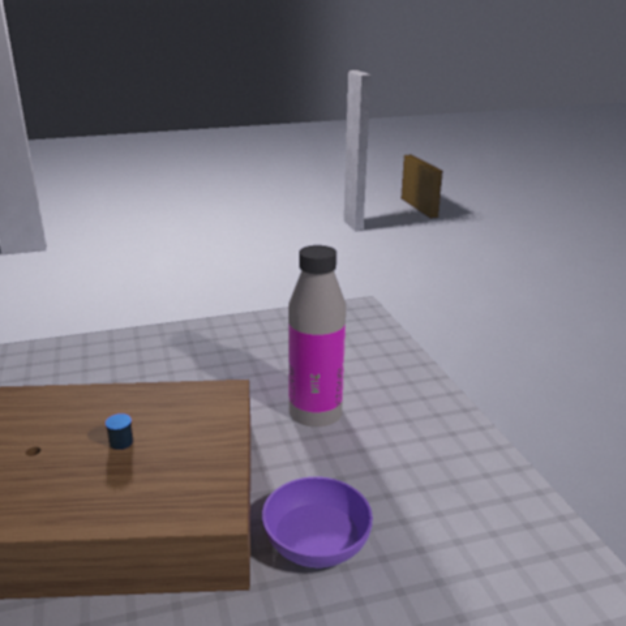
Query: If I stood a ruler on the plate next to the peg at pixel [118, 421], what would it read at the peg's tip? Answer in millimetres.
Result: 18
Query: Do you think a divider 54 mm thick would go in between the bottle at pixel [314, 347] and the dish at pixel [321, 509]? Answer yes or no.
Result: Yes
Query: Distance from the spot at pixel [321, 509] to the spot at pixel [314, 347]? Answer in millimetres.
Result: 126
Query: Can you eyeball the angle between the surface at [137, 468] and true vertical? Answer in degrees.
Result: 90
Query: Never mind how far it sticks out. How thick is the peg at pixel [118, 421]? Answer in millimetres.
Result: 17
